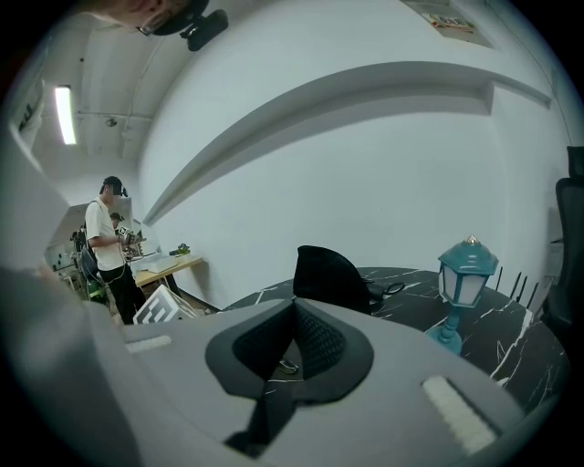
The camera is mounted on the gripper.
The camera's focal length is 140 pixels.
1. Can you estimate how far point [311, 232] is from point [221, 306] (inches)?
~52 in
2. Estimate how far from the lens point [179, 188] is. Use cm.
Point [179, 188] sits about 117 cm away.
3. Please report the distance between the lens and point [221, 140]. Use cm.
Looks like 65 cm.
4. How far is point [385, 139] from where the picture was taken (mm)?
Roughly 430 mm.
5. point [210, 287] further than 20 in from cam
yes
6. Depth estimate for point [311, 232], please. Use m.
Point [311, 232] sits about 0.66 m away.
